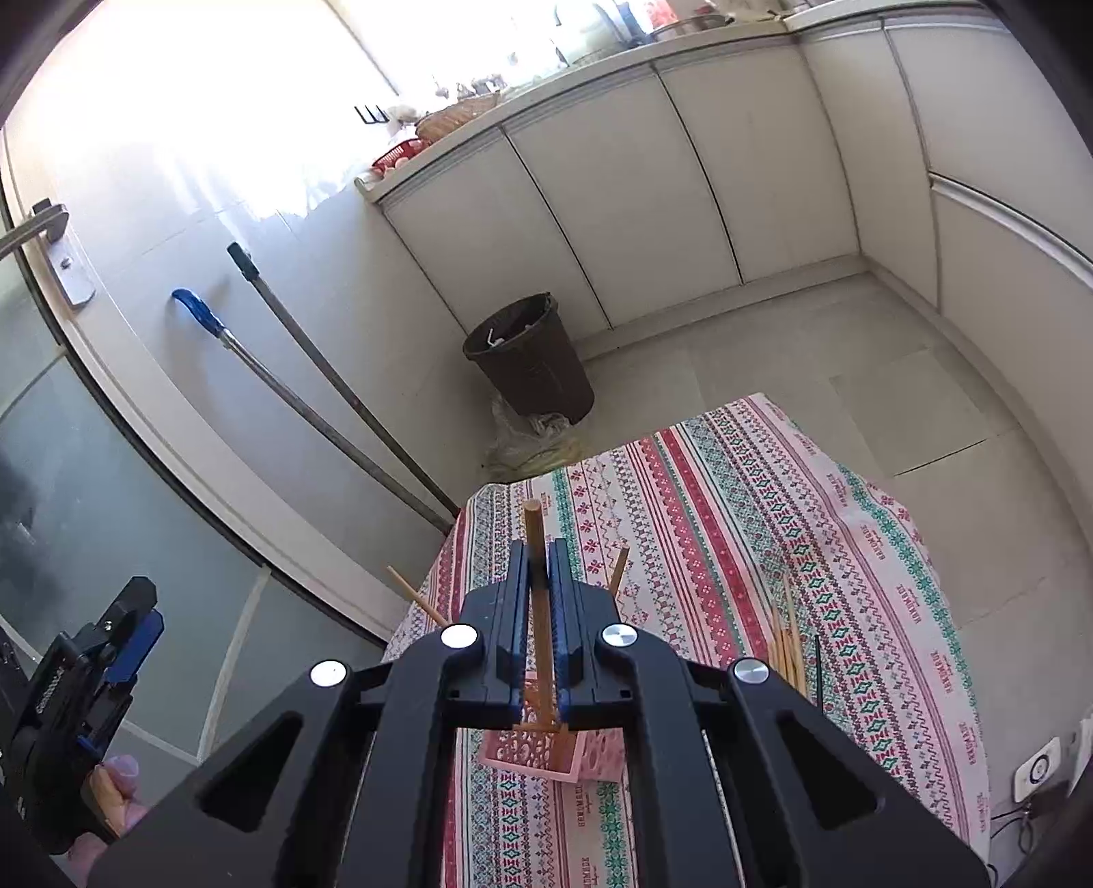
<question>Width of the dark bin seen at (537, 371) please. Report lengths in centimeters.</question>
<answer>21.6 centimeters.</answer>
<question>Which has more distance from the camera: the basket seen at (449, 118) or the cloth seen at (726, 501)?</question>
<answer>The basket.</answer>
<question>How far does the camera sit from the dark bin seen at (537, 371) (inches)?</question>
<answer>38.3 inches.</answer>
